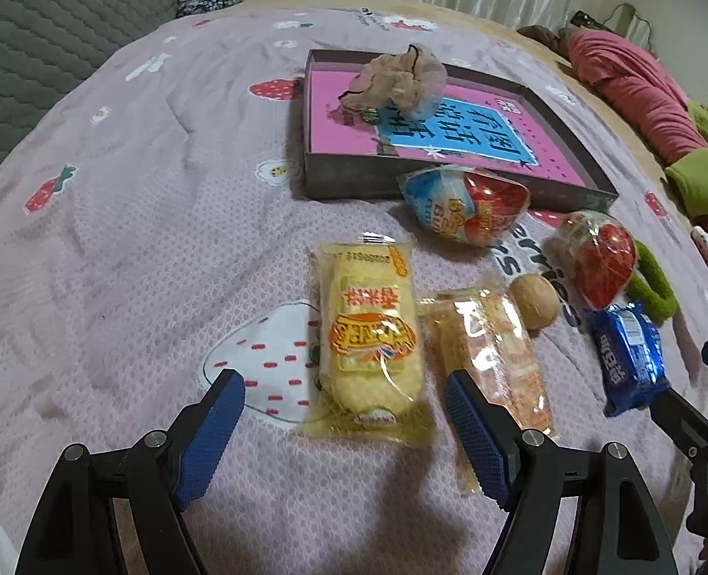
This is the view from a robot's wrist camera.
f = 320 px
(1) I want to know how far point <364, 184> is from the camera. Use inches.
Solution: 8.1 inches
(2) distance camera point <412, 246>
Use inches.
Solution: 7.5 inches
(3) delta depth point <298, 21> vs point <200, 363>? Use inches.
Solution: 12.7 inches
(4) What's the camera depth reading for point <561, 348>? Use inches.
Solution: 6.2 inches
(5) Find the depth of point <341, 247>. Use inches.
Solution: 5.9 inches
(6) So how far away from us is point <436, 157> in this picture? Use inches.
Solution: 9.7 inches
